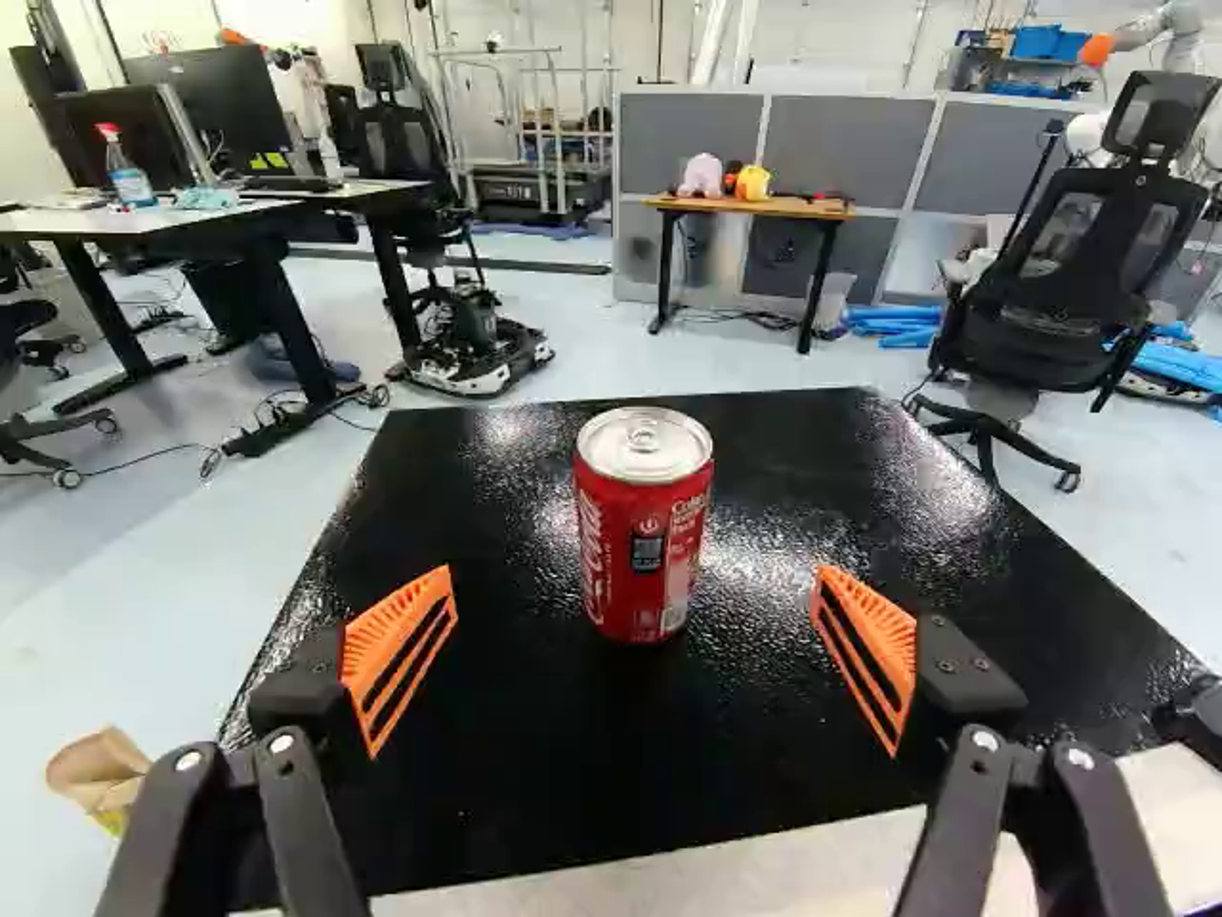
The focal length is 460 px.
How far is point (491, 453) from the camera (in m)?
0.348
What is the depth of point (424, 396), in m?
2.079
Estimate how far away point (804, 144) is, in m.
2.428
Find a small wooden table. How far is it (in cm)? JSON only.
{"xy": [749, 209], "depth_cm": 218.8}
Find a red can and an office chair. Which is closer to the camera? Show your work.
Red can: pixel (648, 526), depth ~ 18.2 cm
Office chair: pixel (1079, 258), depth ~ 122.5 cm
Compare the depths: 18.2 < 122.5
Closer to the camera: red can
